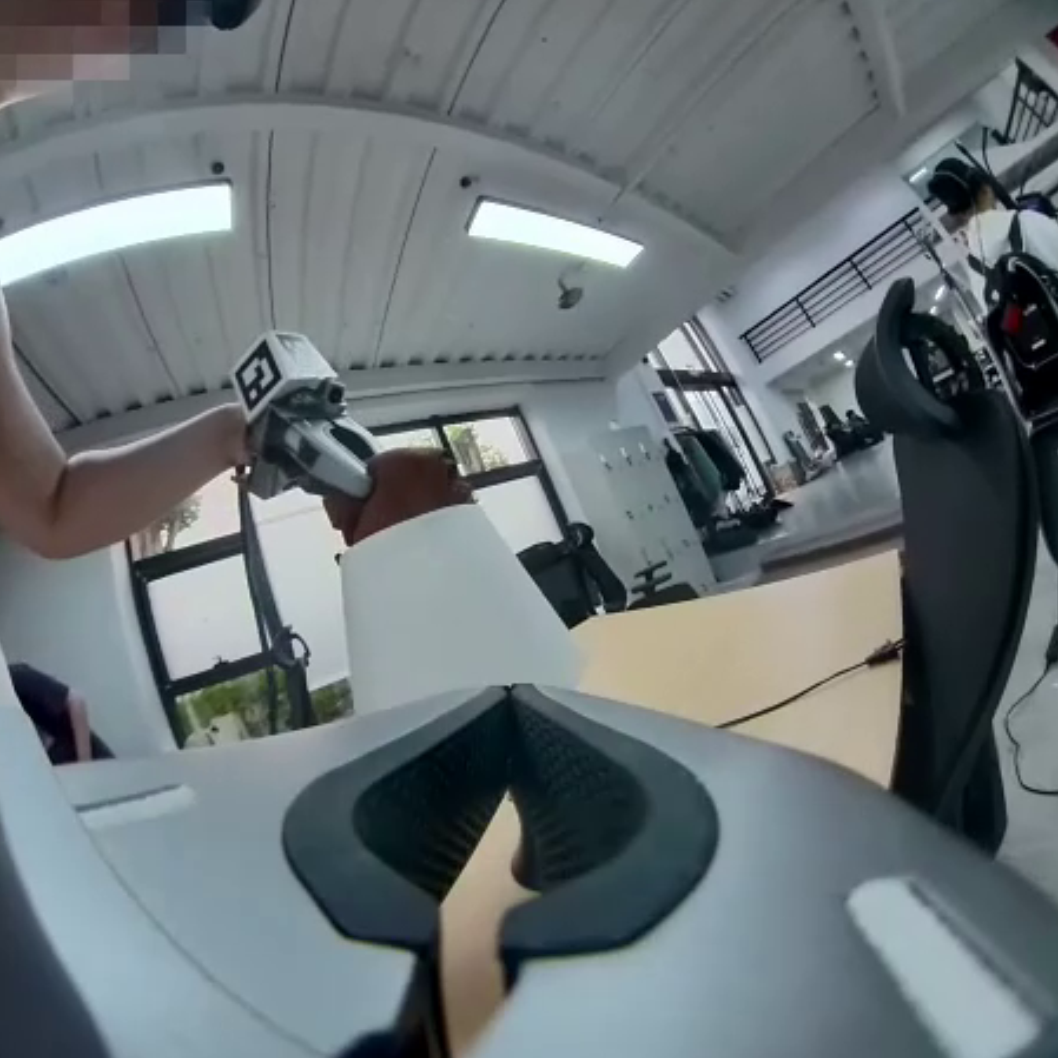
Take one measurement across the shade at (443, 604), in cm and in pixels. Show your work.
Actual span ≈ 16.4 cm
Opposite edges: (344, 617), (540, 592)
Span in pixels = sqrt((540 - 344)^2 + (617 - 592)^2) = 198 px
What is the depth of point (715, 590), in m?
2.92
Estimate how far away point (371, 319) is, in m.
2.11
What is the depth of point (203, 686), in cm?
180.2
